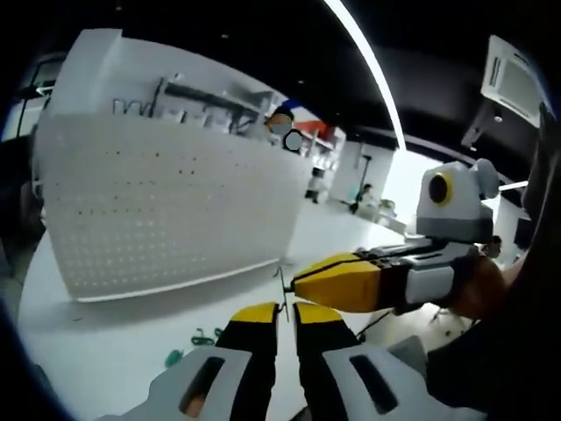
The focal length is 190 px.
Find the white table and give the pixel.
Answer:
(105, 351)

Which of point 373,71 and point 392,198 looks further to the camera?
point 392,198

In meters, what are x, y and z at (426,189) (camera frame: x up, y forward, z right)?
(0.022, 0.129, 0.127)

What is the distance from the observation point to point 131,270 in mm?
282

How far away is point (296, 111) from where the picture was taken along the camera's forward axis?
3835mm

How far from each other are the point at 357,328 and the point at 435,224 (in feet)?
1.307

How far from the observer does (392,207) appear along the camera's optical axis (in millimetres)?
3470

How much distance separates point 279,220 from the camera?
58.8 cm

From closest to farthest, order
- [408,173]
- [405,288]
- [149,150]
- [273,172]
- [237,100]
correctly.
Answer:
[405,288], [149,150], [273,172], [237,100], [408,173]

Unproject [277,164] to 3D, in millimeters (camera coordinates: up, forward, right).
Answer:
(136, 493, -16)

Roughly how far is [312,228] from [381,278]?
1067 millimetres

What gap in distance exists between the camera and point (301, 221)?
1228 millimetres

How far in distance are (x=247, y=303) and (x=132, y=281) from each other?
28.1cm

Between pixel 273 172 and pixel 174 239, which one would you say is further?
pixel 273 172

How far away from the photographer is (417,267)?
81 millimetres

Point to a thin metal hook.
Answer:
(283, 287)

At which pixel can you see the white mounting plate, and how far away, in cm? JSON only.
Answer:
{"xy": [166, 210], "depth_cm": 31.4}

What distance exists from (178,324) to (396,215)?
3.750 m

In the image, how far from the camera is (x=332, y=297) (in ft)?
0.301

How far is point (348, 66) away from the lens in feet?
6.523
